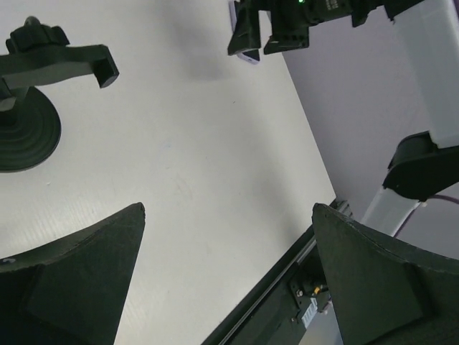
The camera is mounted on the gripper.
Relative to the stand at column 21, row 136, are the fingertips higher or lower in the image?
In the image, the fingertips appear lower than the stand at column 21, row 136.

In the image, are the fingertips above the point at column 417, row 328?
Yes.

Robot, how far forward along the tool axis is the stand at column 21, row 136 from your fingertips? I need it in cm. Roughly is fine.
15 cm ahead.

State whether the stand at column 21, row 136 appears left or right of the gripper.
Left, judging by the image.

